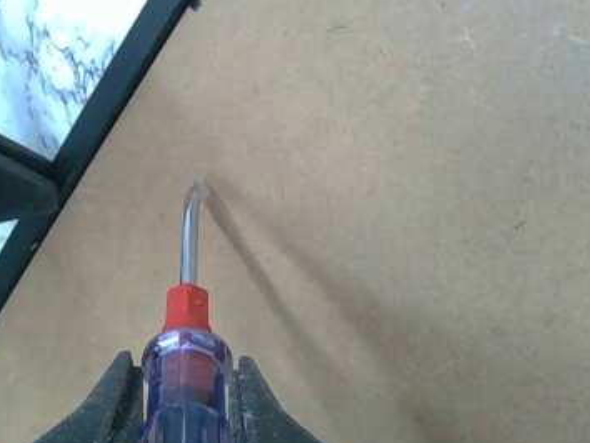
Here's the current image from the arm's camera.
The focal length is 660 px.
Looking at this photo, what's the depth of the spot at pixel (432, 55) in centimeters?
Approximately 18.6 cm.

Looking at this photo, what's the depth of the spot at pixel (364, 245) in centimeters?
Approximately 19.2 cm.

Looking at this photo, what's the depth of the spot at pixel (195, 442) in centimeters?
Approximately 10.3 cm.

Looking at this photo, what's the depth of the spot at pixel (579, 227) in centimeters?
Approximately 16.2 cm.

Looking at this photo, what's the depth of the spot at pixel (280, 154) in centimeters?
Approximately 21.0 cm.

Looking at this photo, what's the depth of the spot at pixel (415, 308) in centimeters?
Approximately 18.2 cm.

